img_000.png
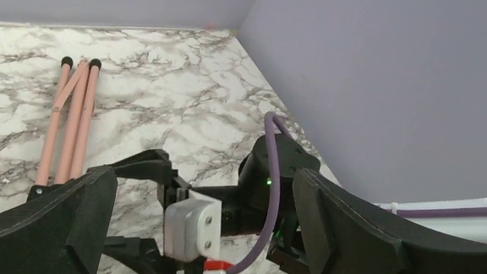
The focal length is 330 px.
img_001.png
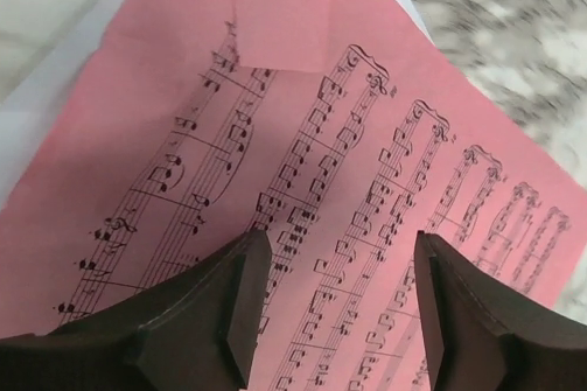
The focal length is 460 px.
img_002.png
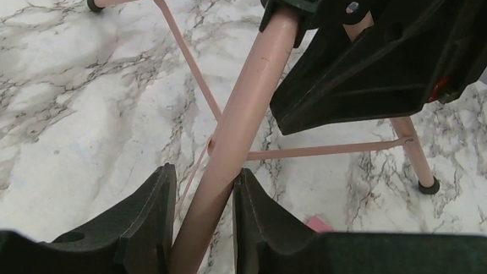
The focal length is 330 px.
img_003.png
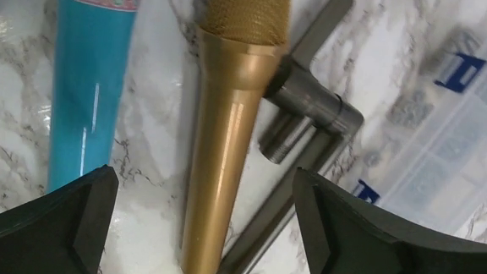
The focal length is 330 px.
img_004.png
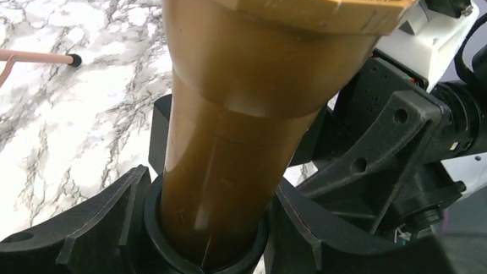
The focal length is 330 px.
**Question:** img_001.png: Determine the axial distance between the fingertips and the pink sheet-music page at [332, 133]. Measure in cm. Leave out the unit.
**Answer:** 3.1

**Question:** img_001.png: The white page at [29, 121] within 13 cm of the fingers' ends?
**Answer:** Yes

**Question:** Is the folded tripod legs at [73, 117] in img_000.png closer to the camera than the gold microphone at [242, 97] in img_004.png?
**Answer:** No

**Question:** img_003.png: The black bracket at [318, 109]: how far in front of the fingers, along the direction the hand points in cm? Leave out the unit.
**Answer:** 6.9

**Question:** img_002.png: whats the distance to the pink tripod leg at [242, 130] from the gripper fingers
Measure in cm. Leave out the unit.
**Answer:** 3.3

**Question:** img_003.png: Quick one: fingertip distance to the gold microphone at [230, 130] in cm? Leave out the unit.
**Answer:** 4.8

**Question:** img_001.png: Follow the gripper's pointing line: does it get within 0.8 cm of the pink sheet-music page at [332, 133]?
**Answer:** No

